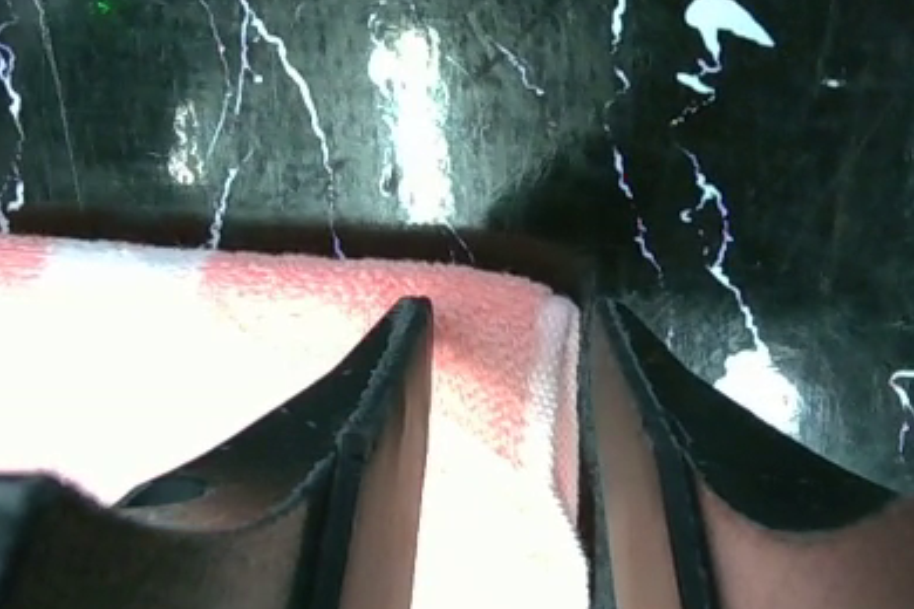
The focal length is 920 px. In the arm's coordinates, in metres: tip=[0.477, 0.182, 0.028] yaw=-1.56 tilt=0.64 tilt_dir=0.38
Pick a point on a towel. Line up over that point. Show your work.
Towel: at (97, 366)
Where the gripper would land: (522, 302)
Offset right in the picture ≈ -0.081 m
Offset up in the picture ≈ -0.018 m
Picture right, in the arm's axes = (cos(yaw), sin(yaw)) = (cos(-1.56), sin(-1.56)) = (0.011, -1.000)
Picture up, in the arm's axes = (-sin(yaw), cos(yaw)) = (1.000, 0.011)
Move = offset right × picture right + offset up × picture up = -0.081 × (0.011, -1.000) + (-0.018) × (1.000, 0.011) = (-0.019, 0.081) m
Target = tip + move = (0.477, 0.182) + (-0.019, 0.081) = (0.458, 0.263) m
Length of the move = √((-0.019)² + 0.081²) = 0.083 m
Lined up to begin with (within 0.02 m)? 0.083 ≥ 0.02, so no
